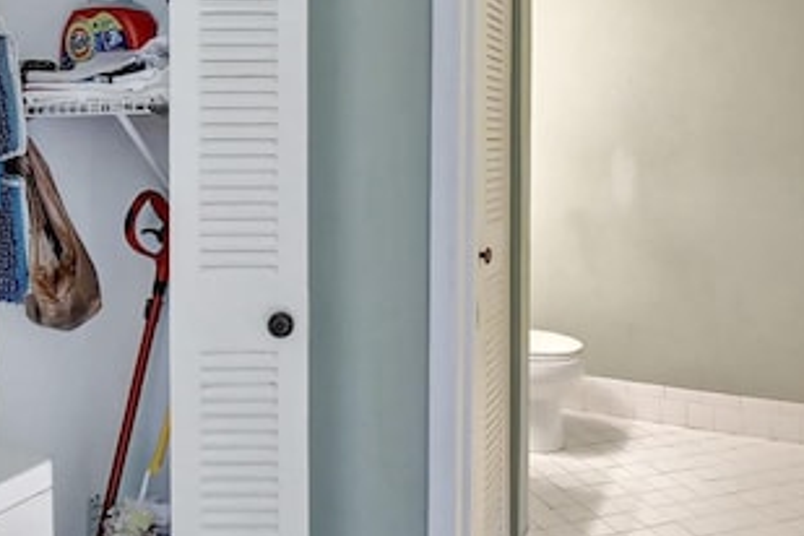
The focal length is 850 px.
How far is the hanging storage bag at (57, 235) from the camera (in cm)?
173.6
